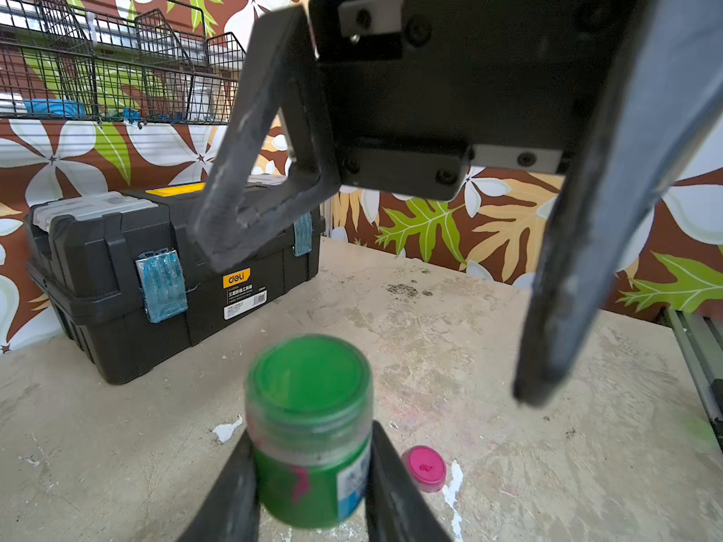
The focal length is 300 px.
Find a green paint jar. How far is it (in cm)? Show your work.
Pixel: (309, 394)
Opposite edges: (248, 431), (370, 431)
Size in the image = 370 − 248 = 122 px
Physical size ≈ 2.8 cm
Depth = focal length × physical size ÷ size in the image = 300 × 2.8 ÷ 122 = 6.9 cm
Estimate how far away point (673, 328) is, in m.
0.473
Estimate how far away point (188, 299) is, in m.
0.391
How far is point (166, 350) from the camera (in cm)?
39.2
